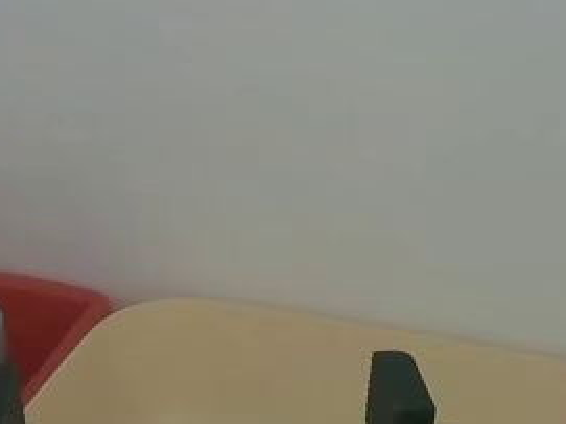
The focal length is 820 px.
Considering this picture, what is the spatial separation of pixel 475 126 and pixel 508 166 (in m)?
0.023

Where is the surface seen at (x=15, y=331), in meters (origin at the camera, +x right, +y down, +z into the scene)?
(-0.150, 0.067, 0.445)

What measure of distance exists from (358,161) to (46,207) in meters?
0.171

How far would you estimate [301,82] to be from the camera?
0.385 meters

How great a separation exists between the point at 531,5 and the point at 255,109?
126mm

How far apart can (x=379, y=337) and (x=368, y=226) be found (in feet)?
0.180

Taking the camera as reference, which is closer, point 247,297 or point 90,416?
point 90,416

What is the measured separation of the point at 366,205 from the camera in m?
0.403

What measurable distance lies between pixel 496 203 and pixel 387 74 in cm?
7.7

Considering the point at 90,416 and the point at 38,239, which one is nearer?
the point at 90,416

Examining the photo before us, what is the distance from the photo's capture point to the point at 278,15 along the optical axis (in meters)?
0.375

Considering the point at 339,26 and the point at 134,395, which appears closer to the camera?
the point at 339,26

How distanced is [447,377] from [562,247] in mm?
81

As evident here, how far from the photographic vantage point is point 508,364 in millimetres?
403

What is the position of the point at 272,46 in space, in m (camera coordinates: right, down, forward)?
(-0.006, -0.075, 0.381)

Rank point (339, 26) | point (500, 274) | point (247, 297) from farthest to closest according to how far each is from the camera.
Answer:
point (247, 297), point (500, 274), point (339, 26)

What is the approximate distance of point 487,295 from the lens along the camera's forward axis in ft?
1.336

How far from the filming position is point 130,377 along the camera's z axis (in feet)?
1.369

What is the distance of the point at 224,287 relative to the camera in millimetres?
435

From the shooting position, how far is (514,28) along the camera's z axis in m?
0.357

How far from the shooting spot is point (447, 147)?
0.384m

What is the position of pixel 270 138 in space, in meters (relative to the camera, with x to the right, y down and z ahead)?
(-0.007, -0.035, 0.399)

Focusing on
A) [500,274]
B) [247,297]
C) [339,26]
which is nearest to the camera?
[339,26]
